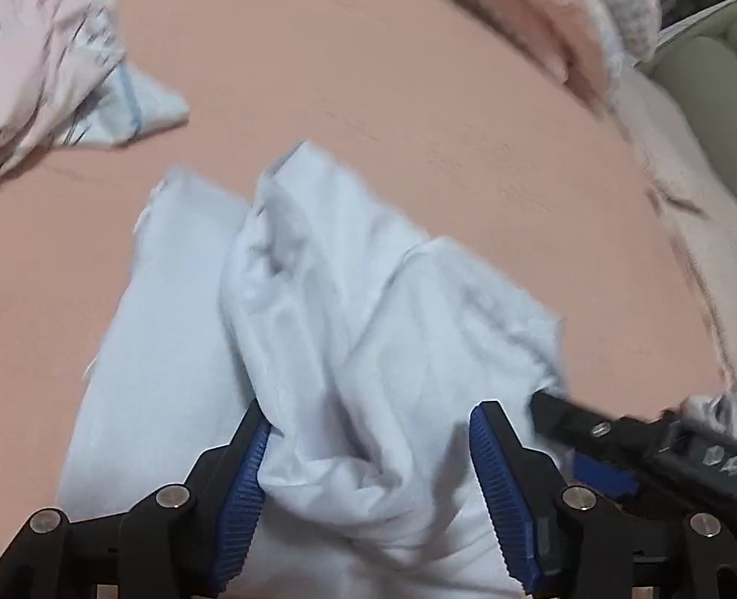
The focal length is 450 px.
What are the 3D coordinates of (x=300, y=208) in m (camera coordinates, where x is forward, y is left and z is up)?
(0.139, 0.022, 0.029)

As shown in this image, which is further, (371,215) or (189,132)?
(189,132)

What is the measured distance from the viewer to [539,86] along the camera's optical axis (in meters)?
0.58

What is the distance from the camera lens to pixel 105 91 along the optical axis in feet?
0.60

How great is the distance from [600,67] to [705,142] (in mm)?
670

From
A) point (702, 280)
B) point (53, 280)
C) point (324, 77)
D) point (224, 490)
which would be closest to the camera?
point (224, 490)

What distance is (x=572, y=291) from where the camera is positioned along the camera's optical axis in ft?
1.13

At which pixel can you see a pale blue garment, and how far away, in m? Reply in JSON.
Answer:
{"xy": [322, 318], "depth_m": 0.126}

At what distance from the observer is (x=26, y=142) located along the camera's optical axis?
0.15 m

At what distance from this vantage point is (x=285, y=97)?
0.27 m

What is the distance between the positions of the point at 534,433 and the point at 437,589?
7.8 cm

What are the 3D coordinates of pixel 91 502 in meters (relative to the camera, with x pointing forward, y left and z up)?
(0.096, 0.075, -0.055)

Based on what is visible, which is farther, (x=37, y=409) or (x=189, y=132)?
(x=189, y=132)

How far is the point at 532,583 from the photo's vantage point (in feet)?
0.21

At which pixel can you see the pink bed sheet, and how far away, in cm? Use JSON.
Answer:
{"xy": [307, 47], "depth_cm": 31.7}

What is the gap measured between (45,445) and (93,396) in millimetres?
47

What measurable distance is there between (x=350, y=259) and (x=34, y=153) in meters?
0.17

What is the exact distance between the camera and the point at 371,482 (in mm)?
113

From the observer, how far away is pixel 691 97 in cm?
101.8
